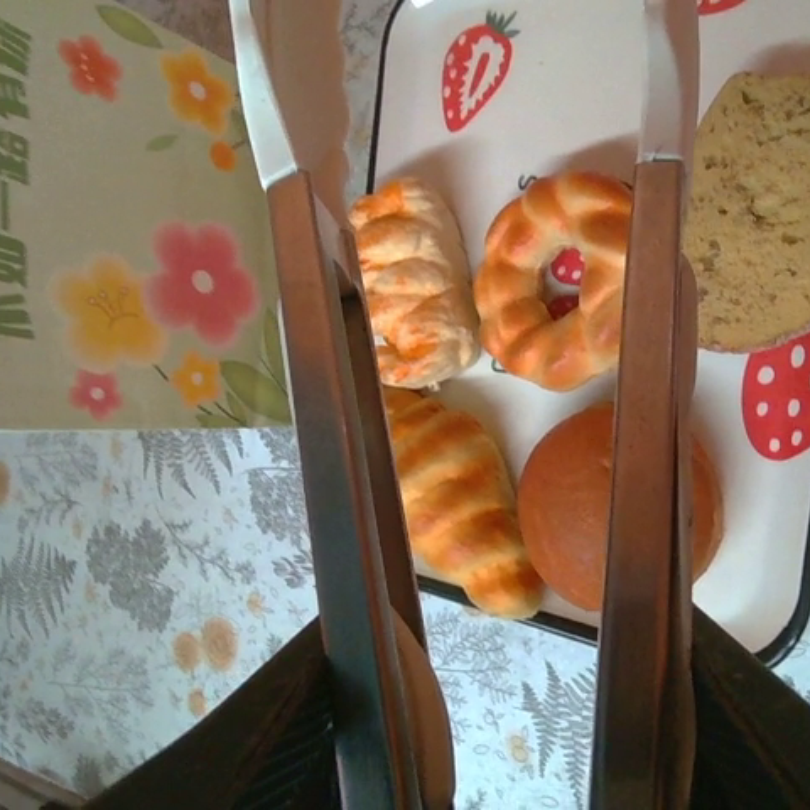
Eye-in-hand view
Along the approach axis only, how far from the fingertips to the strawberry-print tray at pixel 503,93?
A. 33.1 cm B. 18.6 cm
A.
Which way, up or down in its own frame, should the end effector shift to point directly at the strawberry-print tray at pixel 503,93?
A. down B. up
B.
